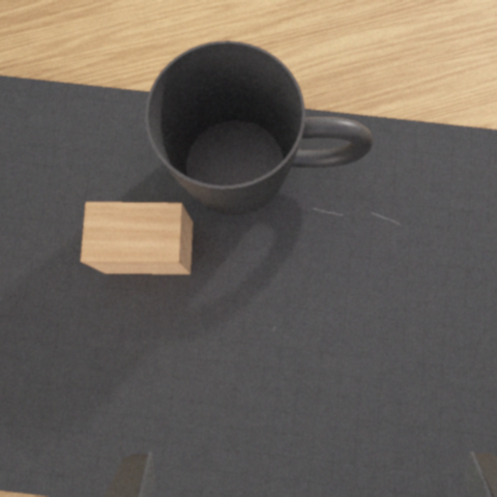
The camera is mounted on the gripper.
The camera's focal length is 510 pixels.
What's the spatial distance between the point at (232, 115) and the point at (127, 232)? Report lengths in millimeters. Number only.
97
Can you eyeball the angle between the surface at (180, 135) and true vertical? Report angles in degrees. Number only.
7
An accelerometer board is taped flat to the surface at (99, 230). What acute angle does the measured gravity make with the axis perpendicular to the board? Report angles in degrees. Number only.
0
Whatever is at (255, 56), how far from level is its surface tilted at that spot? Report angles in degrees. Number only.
88
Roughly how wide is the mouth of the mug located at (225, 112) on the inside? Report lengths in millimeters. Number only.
70
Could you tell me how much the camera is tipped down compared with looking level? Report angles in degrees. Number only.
78
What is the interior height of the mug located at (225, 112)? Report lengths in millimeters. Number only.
68
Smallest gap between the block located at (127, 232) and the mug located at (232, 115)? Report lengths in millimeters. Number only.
7
